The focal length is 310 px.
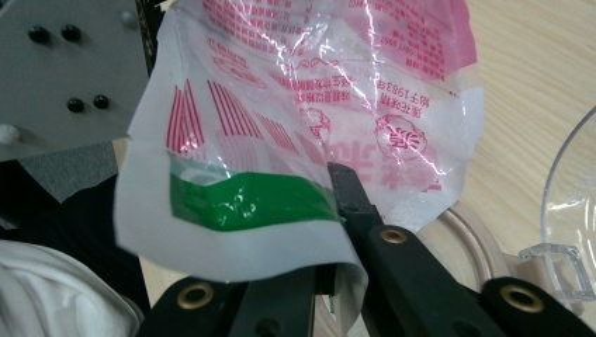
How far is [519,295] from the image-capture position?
5.7cm

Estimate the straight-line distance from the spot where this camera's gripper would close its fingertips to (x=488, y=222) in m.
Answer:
0.157

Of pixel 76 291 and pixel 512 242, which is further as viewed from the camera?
pixel 76 291

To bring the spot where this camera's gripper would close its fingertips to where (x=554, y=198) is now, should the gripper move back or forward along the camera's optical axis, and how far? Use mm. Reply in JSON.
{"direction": "forward", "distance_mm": 97}

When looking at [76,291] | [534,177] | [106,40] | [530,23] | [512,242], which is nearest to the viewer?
[106,40]

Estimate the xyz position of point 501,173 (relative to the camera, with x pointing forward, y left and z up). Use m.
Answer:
(0.224, -0.151, -0.004)

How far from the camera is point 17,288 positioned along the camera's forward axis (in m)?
0.254

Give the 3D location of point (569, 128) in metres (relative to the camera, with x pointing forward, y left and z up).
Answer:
(0.235, -0.211, 0.031)

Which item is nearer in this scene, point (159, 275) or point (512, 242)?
point (512, 242)

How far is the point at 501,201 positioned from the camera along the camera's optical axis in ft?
0.700

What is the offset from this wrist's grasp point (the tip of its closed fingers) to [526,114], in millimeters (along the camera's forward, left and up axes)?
(134, -178, 50)

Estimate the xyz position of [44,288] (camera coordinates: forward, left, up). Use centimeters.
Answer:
(26.4, 22.0, -10.5)

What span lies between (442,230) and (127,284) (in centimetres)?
31.1

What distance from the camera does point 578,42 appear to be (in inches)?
10.94

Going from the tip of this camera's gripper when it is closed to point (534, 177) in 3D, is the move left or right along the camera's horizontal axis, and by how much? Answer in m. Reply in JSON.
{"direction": "right", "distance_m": 0.163}

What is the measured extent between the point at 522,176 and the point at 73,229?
42.4cm

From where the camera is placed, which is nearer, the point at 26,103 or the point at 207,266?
the point at 207,266

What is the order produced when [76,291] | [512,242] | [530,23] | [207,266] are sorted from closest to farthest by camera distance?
1. [207,266]
2. [512,242]
3. [76,291]
4. [530,23]

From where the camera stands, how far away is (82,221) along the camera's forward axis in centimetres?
33.2

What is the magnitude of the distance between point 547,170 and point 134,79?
26.6 centimetres

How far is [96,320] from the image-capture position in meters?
0.269

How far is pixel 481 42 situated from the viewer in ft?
0.968

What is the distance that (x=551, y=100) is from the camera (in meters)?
0.251

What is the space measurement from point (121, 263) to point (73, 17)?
311 mm

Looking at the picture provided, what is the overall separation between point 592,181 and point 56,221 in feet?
1.611

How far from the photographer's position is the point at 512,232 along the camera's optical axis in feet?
0.662
